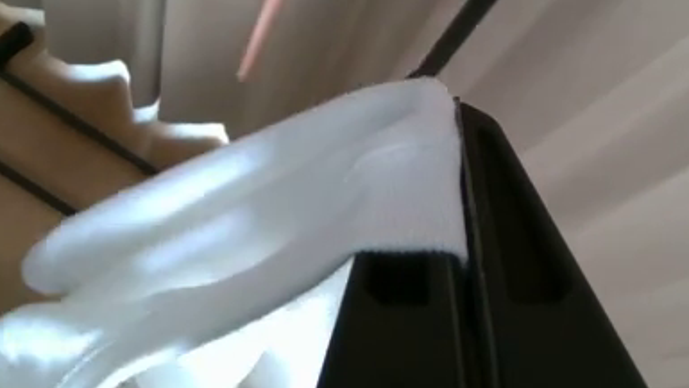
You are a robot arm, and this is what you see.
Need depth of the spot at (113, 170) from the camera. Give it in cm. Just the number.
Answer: 128.8
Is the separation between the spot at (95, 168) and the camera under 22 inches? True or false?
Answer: False.
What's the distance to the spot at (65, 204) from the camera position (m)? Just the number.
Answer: 1.222
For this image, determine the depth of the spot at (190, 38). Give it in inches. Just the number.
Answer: 40.7
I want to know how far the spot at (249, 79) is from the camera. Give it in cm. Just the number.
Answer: 108.5
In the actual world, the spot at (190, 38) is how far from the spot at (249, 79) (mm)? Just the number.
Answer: 125
